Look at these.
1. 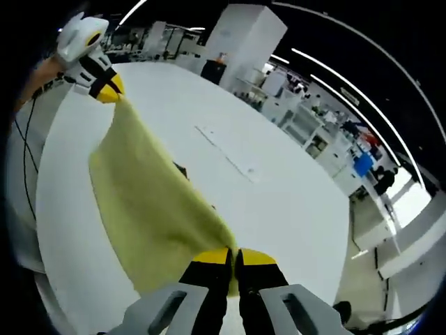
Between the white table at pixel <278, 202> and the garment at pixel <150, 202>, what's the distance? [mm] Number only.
350
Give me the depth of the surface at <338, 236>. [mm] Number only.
438
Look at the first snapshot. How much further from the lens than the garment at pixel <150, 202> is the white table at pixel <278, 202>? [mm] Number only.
251
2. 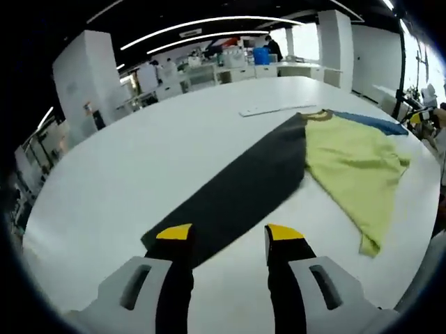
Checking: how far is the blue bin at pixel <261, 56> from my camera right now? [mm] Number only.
2021
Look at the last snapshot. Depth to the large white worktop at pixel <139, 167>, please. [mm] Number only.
324
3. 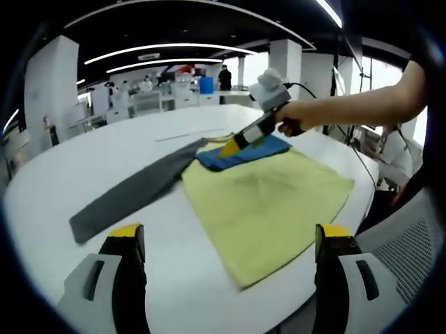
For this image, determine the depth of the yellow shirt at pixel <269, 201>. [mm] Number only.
256
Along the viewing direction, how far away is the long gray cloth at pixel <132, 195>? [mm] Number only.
247
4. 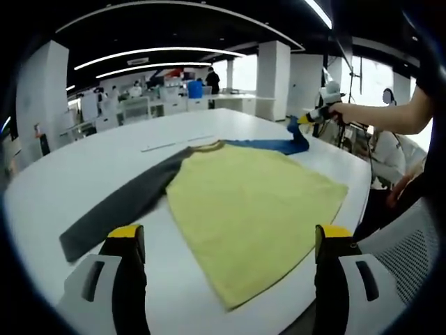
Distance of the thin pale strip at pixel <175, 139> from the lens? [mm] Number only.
548
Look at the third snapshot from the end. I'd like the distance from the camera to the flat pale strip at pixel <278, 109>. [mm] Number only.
450
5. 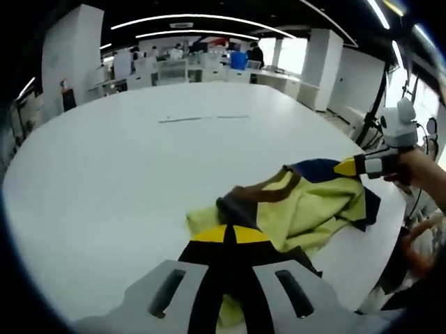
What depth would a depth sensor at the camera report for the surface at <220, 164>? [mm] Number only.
279
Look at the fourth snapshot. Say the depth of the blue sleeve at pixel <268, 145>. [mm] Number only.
514
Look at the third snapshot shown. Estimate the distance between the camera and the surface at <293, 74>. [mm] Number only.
3708
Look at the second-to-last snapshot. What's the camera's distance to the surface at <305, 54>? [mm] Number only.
3471
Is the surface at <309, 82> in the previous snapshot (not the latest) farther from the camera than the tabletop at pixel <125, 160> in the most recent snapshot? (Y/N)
Y.
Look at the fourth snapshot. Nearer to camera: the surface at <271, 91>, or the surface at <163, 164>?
surface at <163, 164>
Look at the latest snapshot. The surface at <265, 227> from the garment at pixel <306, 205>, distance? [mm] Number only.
75
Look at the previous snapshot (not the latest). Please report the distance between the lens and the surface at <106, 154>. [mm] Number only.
432
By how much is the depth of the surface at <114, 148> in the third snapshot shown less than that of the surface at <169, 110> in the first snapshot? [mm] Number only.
75
